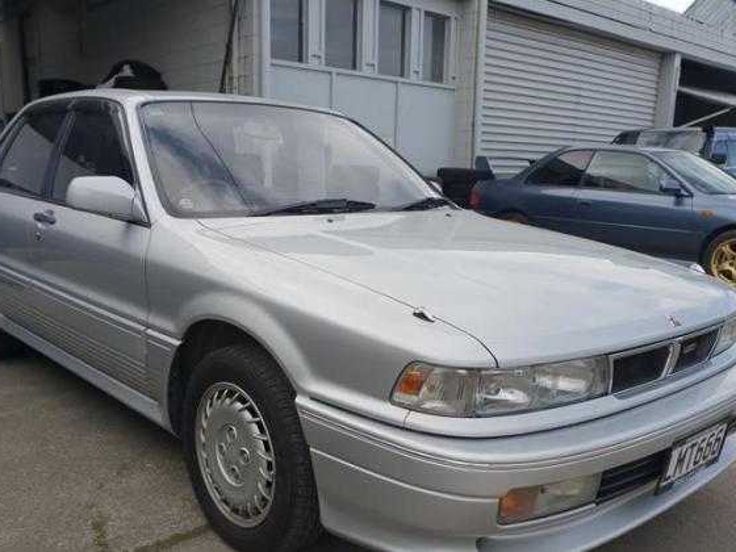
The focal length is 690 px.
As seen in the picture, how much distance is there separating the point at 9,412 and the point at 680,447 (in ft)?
10.3

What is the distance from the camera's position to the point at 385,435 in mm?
1812

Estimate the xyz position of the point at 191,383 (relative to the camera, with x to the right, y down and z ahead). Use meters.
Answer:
(-0.64, 0.39, 2.47)

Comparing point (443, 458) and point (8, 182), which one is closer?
point (443, 458)

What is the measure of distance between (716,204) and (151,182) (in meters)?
6.21

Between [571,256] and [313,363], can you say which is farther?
[571,256]

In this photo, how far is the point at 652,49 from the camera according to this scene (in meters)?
15.1

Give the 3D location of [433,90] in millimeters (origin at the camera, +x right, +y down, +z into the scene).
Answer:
(971, -2792, 10346)

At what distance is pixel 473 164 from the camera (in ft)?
35.5

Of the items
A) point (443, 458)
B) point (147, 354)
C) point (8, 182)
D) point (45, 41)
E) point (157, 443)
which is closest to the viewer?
point (443, 458)

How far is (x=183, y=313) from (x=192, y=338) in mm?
122

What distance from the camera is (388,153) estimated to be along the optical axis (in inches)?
146

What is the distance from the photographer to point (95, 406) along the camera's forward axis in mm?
3598

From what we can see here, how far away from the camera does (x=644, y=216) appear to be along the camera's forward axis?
742 cm

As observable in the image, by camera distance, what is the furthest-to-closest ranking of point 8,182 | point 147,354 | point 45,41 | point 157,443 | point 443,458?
1. point 45,41
2. point 8,182
3. point 157,443
4. point 147,354
5. point 443,458

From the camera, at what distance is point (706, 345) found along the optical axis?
8.02 ft

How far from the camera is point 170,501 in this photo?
106 inches

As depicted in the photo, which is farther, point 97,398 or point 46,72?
point 46,72

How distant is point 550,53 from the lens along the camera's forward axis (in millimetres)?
12486

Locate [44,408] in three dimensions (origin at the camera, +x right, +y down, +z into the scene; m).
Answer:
(-1.72, 0.70, 3.57)

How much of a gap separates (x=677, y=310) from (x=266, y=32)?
638 cm

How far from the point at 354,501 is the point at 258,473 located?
452 millimetres

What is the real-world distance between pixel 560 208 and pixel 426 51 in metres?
3.67
